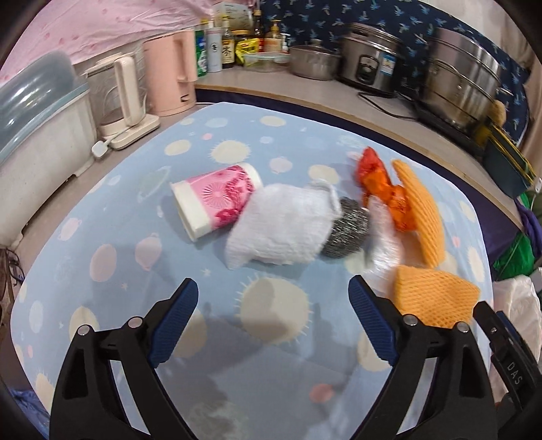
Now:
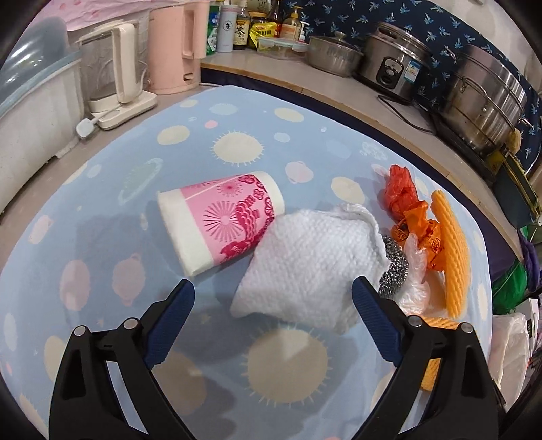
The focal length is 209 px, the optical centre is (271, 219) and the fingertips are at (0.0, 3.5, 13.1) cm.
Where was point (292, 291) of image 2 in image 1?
[263, 234]
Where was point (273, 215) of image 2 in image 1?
[253, 190]
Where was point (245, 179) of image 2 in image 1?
[231, 168]
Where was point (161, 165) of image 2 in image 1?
[170, 170]
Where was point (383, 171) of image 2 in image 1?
[358, 156]
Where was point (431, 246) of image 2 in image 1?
[397, 207]
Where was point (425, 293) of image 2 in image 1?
[398, 247]
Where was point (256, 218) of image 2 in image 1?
[240, 193]
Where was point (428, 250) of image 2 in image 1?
[393, 209]
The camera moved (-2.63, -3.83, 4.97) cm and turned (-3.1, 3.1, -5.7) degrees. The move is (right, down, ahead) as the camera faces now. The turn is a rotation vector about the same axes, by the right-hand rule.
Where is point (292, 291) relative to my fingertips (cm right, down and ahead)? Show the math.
Same point in image 1: (263, 234)
Lens distortion: small
Corrected for the turn = (263, 234) rotated by (3.1, -3.1, 5.7) degrees = (251, 221)
Parallax in y = 221 - 291 = -70 px
Pixels from centre = 221 - 219 = 2 px
Depth = (focal length * move down - pixels from centre * move ahead) / parallax = (209 * (-3.83) - 2 * 4.97) / (-70) = (-800.47 - 9.94) / (-70) = -810.41 / (-70) = 11.6 cm
Right of the camera ≈ 1.2 cm
Down from the camera ≈ 4.2 cm
Offset = (right, down, depth) - fingertips = (1.2, 4.2, 11.6) - (0.0, 3.5, 13.1) = (1.2, 0.7, -1.5) cm
Would closing now pinch that exact spot? yes
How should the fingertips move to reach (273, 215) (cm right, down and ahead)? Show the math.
Same point in image 1: (253, 190)
Lens distortion: small
Corrected for the turn = (253, 190) rotated by (3.1, -3.1, 5.7) degrees = (245, 176)
Parallax in y = 176 - 215 = -39 px
Pixels from centre = 176 - 219 = -43 px
Depth = (focal length * move down - pixels from centre * move ahead) / parallax = (209 * (-3.83) - (-43) * 4.97) / (-39) = (-800.47 - (-213.71)) / (-39) = -586.76 / (-39) = 15.0 cm
Right of the camera = (x - centre x) * depth / focal length = (273 - 271) * 15.0 / 209 = 0.1 cm
Down from the camera = (y - centre y) * depth / focal length = (215 - 219) * 15.0 / 209 = -0.3 cm
Offset = (right, down, depth) - fingertips = (0.1, -0.3, 15.0) - (0.0, 3.5, 13.1) = (0.1, -3.8, 1.9) cm
Would closing now pinch that exact spot? no
